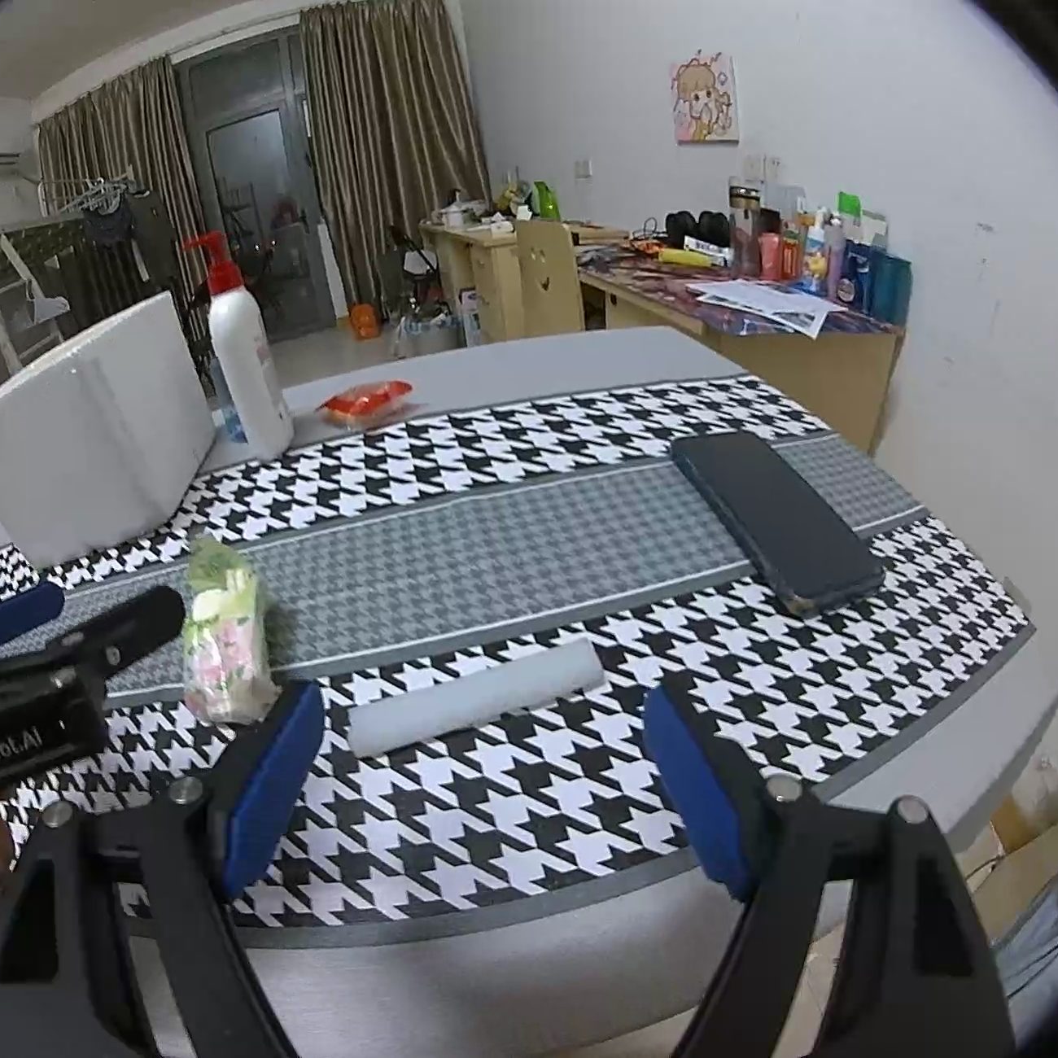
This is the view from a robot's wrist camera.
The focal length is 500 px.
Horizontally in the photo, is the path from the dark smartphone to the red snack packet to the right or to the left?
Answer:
left
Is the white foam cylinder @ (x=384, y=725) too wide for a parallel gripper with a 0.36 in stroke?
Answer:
yes
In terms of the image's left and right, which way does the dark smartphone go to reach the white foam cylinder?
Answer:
left
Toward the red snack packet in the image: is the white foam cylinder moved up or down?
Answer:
up
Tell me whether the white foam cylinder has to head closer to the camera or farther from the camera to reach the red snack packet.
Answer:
farther
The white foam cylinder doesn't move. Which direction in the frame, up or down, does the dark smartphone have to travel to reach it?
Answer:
down
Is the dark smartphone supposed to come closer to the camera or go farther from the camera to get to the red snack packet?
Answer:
farther
